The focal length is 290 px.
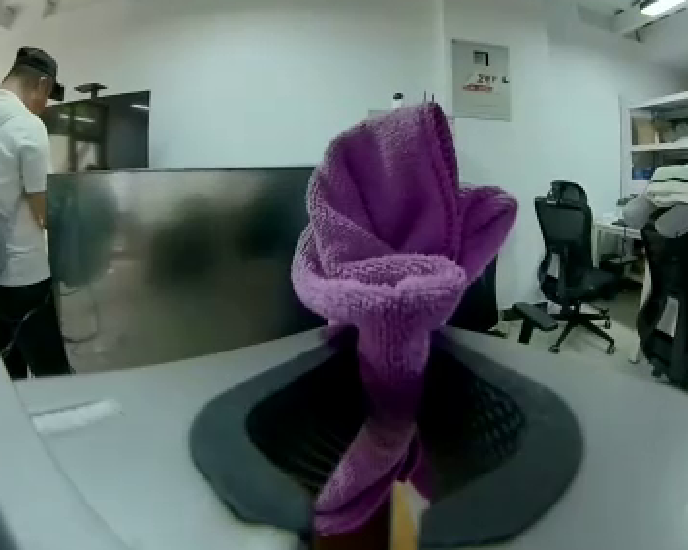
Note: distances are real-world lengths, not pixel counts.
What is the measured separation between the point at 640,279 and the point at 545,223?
1.44 metres

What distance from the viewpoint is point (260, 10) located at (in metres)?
1.54

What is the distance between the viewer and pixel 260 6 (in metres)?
1.52

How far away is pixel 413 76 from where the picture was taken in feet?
5.50

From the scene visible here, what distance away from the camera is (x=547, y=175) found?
5.614ft

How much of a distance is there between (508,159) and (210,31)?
2369 millimetres

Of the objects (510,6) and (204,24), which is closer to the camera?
(510,6)

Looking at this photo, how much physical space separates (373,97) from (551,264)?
1.67 meters

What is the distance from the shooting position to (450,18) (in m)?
1.35

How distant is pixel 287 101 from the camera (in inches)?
69.41

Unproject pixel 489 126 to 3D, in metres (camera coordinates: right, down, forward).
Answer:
(0.959, -0.951, 1.600)

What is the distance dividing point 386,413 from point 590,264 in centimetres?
188.9

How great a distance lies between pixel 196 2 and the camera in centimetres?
150.9

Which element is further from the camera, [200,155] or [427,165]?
[200,155]

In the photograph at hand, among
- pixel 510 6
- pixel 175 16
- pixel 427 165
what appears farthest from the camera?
pixel 175 16

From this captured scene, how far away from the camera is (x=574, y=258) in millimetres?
1448

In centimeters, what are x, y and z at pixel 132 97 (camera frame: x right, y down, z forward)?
(-136.8, -97.4, 143.9)

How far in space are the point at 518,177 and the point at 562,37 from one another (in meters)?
1.39

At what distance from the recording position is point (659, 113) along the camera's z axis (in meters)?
1.40

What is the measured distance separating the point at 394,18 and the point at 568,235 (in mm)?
1931

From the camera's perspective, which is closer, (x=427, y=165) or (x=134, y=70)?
(x=427, y=165)

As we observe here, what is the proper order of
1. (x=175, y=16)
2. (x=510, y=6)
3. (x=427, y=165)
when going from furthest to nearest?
(x=175, y=16)
(x=510, y=6)
(x=427, y=165)

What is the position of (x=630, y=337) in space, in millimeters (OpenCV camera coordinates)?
(1862, 575, 1474)
